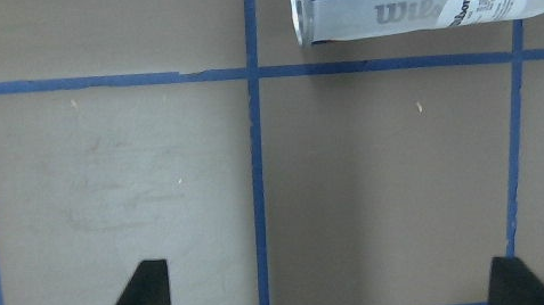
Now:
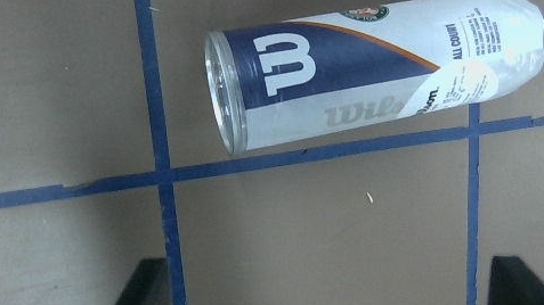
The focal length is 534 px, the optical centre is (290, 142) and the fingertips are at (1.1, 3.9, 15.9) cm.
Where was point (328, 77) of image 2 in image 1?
out of view
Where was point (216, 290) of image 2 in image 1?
[286, 172]
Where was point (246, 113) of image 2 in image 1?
[313, 4]
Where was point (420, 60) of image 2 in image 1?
out of view
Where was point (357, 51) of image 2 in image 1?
out of view
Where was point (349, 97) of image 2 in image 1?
out of view
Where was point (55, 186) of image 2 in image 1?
[174, 72]
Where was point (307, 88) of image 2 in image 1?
out of view
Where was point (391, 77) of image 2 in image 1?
out of view
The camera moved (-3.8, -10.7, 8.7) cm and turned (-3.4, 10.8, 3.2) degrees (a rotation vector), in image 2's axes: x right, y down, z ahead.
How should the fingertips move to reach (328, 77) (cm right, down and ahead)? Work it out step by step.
Match in image 1: out of view, so can't triangulate
Depth by eye ≈ 30.0 cm
Right of the camera = (x − centre x) × depth ÷ focal length = (328 − 290) × 30.0 ÷ 534 = 2.1 cm
Down from the camera = (y − centre y) × depth ÷ focal length = (77 − 142) × 30.0 ÷ 534 = -3.7 cm
Offset = (right, down, depth) − fingertips = (2.1, -3.7, 30.0) − (1.1, 3.9, 15.9) = (1.0, -7.6, 14.1) cm
Between the fingers? no
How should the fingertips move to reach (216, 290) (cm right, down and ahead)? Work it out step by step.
Match in image 1: (286, 172)
Lens distortion: small
Corrected for the turn = (286, 172) rotated by (3.4, -10.8, -3.2) degrees = (185, 144)
Shift in y = 144 − 290 = -146 px
Pixels from centre = 144 − 142 = 2 px
Depth = (focal length × move down − pixels from centre × move ahead) ÷ shift = (534 × (-10.7) − 2 × 8.7) ÷ (-146) = (-5713.8 − 17.4) ÷ (-146) = -5731.2 ÷ (-146) = 39.3 cm
Right of the camera = (x − centre x) × depth ÷ focal length = (216 − 290) × 39.3 ÷ 534 = -5.4 cm
Down from the camera = (y − centre y) × depth ÷ focal length = (290 − 142) × 39.3 ÷ 534 = 10.9 cm
Offset = (right, down, depth) − fingertips = (-5.4, 10.9, 39.3) − (1.1, 3.9, 15.9) = (-6.5, 7.0, 23.4) cm
Between the fingers? no
